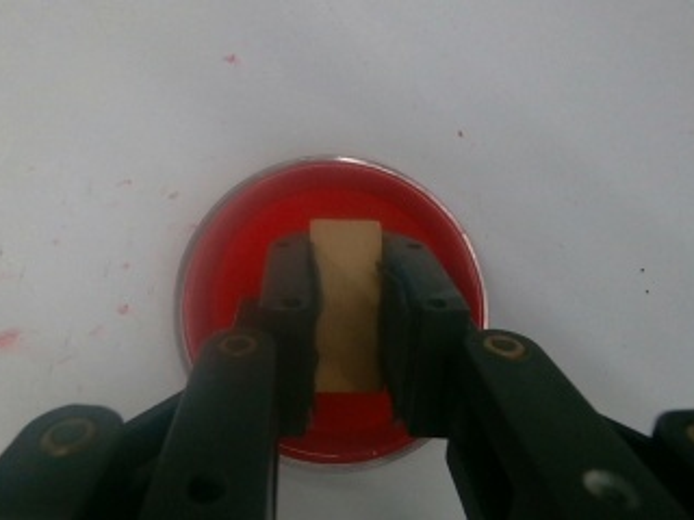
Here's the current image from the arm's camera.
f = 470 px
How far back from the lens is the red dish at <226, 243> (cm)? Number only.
12.0

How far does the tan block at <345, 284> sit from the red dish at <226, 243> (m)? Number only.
0.039

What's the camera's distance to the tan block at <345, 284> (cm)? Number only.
9.8

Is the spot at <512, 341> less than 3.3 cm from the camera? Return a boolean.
false

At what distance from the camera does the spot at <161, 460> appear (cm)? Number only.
5.1

